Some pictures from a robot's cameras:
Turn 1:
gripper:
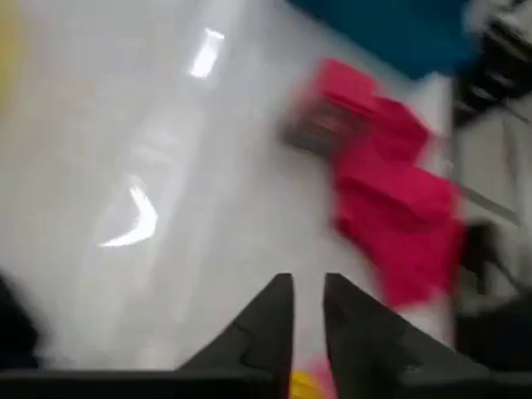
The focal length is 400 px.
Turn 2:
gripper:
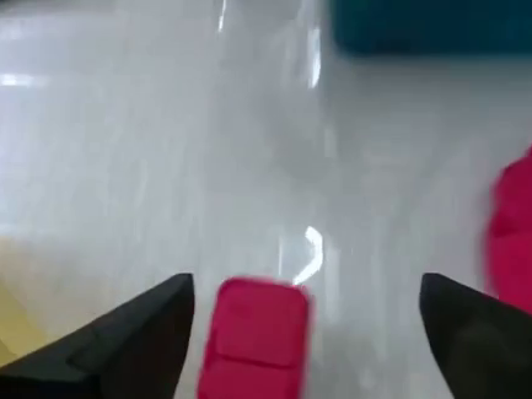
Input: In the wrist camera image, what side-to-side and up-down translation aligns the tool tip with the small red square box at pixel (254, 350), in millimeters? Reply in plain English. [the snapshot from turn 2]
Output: Adjust 20mm to the left and 63mm down.
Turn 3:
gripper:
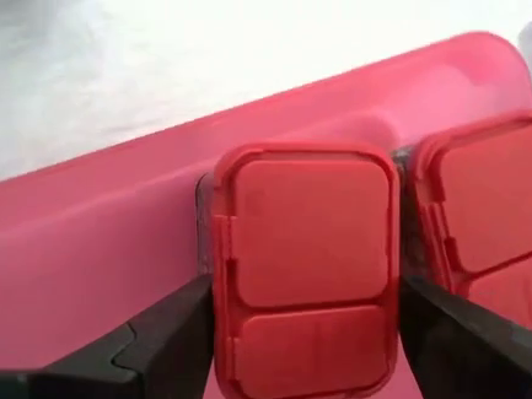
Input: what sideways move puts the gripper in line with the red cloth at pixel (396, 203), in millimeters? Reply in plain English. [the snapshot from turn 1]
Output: Roughly 112mm to the right.
